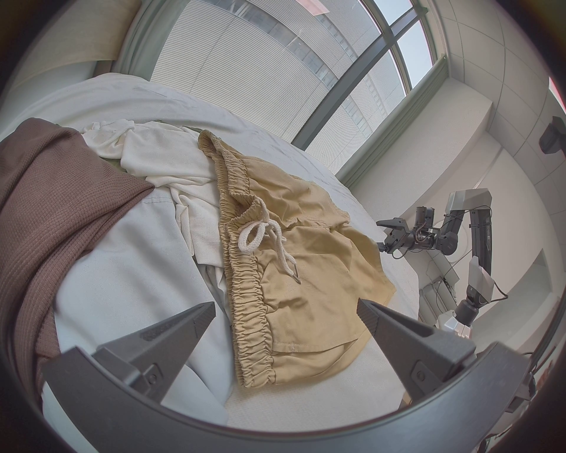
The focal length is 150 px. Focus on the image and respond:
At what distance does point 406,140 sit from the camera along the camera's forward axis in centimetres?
150.8

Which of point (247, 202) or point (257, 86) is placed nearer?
point (247, 202)

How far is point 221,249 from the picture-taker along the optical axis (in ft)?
0.45

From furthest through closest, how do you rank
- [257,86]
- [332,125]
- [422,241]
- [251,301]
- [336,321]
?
[332,125]
[257,86]
[422,241]
[336,321]
[251,301]

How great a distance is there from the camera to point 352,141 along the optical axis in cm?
155.9

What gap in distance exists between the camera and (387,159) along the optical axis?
5.587ft

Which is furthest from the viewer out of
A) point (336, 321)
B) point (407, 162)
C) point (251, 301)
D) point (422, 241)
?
point (407, 162)

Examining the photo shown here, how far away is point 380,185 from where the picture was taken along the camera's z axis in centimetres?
178.4

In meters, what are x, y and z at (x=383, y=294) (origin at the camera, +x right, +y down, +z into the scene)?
(0.259, 0.174, 0.326)

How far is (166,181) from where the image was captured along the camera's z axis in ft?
0.43

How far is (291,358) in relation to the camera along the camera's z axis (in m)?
0.11

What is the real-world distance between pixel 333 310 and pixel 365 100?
190.7 cm

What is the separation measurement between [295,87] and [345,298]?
148.8 centimetres

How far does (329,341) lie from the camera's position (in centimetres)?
14.7

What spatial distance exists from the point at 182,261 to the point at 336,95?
1.67 meters

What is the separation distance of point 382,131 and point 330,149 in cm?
71.2

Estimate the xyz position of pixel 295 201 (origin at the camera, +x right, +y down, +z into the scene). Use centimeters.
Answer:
(2.5, -5.2, 30.9)

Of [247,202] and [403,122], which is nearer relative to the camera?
[247,202]

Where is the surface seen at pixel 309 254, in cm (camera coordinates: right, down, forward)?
(4.4, 4.7, 25.4)

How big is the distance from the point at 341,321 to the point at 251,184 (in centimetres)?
22.8

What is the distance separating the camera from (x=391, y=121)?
133.8 centimetres

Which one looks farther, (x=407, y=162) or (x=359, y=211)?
(x=407, y=162)

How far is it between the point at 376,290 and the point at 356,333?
0.18m
